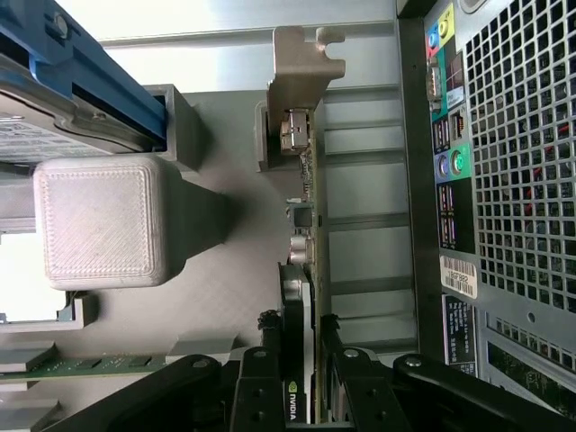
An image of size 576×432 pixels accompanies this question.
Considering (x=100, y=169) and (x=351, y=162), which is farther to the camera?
(x=351, y=162)

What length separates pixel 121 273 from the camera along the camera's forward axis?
0.074 meters

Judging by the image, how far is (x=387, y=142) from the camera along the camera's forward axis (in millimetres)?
218

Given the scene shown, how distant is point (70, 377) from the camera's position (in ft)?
0.604

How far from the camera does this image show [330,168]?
0.220m

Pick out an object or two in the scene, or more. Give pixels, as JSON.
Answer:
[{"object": "gpu", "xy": [307, 235]}]

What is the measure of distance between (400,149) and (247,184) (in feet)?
0.314

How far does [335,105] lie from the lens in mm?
219

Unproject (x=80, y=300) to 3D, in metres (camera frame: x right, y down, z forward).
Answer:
(-0.117, 0.045, 0.199)

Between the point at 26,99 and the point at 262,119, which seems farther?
the point at 262,119

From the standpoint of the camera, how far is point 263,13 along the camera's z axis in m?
0.215

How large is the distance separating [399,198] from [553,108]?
10.8 cm

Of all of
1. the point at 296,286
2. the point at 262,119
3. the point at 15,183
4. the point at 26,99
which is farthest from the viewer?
the point at 15,183

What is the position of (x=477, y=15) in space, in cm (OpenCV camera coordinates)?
(8.3, -9.0, 15.3)

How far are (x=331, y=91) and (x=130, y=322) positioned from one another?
187mm

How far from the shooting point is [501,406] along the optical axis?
0.081 meters

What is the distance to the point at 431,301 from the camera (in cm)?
20.6
